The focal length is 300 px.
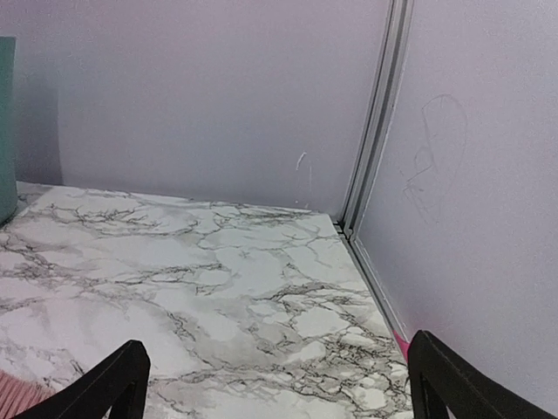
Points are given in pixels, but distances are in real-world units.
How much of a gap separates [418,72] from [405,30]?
87 mm

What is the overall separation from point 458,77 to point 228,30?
32.9cm

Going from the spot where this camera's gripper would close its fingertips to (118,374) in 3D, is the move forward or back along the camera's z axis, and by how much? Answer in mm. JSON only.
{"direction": "back", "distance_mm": 24}

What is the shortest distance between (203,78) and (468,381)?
0.473 metres

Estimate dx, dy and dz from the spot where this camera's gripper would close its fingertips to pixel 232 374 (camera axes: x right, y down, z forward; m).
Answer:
(-0.033, 0.083, 0.122)

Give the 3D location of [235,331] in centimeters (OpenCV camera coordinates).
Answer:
(-3.3, 11.4, 26.0)

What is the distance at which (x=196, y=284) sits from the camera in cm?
31.0

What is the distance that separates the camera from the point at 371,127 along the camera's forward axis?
46.8 cm

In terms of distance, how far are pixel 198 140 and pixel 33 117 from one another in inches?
12.81

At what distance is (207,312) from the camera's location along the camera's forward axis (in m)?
0.276

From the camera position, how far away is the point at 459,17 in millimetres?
267

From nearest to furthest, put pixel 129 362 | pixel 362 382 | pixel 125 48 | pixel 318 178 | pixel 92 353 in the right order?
1. pixel 129 362
2. pixel 92 353
3. pixel 362 382
4. pixel 125 48
5. pixel 318 178

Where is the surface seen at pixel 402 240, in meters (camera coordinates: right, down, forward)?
(0.183, 0.046, 0.392)

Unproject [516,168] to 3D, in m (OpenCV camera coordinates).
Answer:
(0.219, -0.034, 0.205)

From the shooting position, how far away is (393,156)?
439mm

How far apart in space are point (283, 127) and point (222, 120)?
9.9 centimetres

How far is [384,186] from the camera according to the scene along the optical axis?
461 mm

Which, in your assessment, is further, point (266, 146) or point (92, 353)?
point (266, 146)

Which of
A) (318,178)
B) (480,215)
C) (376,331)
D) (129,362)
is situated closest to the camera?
(129,362)

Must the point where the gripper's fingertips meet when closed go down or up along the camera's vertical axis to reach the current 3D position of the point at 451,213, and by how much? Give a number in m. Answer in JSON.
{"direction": "up", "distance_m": 0.045}

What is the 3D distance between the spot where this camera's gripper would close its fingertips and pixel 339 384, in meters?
0.168

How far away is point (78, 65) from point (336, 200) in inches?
20.33

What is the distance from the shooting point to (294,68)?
17.21 inches

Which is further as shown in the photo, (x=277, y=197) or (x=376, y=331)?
(x=277, y=197)

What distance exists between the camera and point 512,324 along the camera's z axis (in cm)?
18.6

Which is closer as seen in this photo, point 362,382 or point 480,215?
point 362,382

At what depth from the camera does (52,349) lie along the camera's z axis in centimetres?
18.9
